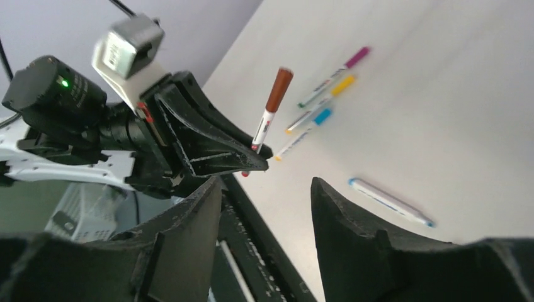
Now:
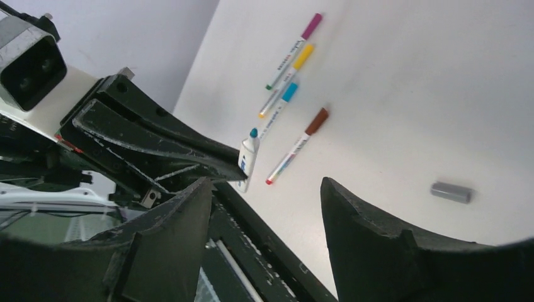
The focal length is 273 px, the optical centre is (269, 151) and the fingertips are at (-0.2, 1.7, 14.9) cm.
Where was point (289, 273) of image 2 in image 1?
[288, 288]
